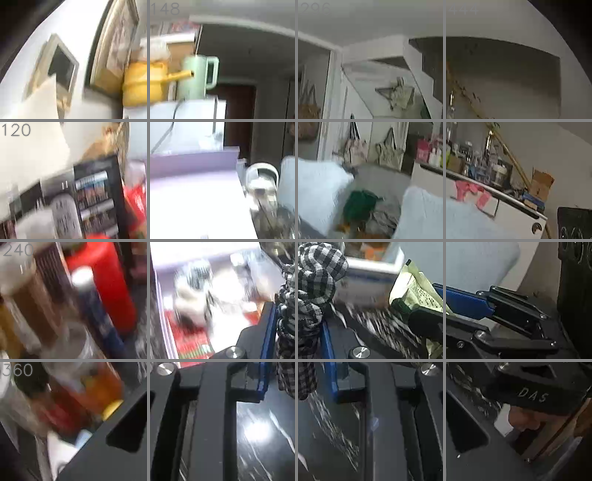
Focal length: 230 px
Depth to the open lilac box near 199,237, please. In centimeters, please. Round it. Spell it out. forty-two centimetres
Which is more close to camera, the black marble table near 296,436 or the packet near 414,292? the packet
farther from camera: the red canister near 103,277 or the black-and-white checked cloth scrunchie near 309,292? the red canister
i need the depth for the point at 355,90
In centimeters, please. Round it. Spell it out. one hundred eighty-two centimetres
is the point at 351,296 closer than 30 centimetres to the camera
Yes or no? no
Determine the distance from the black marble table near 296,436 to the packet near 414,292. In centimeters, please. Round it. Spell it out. twenty-two centimetres
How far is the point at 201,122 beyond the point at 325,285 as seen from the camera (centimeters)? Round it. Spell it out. seventy-seven centimetres
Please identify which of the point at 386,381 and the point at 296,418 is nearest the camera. the point at 386,381
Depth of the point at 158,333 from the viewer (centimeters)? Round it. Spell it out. thirty-one centimetres
